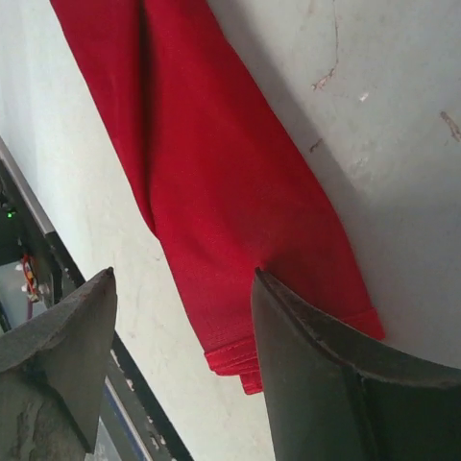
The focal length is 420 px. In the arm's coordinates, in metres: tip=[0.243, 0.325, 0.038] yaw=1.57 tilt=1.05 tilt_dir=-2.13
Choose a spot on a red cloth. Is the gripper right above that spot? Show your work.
Red cloth: at (234, 206)
Spot straight below the gripper: (223, 264)
Gap right in the picture ≈ 0.005 m
Gap up in the picture ≈ 0.025 m
Picture right, in the arm's axes = (cos(yaw), sin(yaw)) = (cos(1.57), sin(1.57)) = (0.001, 1.000)
Picture up, in the arm's axes = (-sin(yaw), cos(yaw)) = (-1.000, 0.001)
Move = gap right × picture right + gap up × picture up = 0.005 × (0.001, 1.000) + 0.025 × (-1.000, 0.001) = (-0.025, 0.005) m
Target = tip + move = (0.243, 0.325) + (-0.025, 0.005) = (0.218, 0.330) m
Distance to move = √((-0.025)² + 0.005²) = 0.025 m
Lined up (within 0.02 m)? 0.025 ≥ 0.02, so no
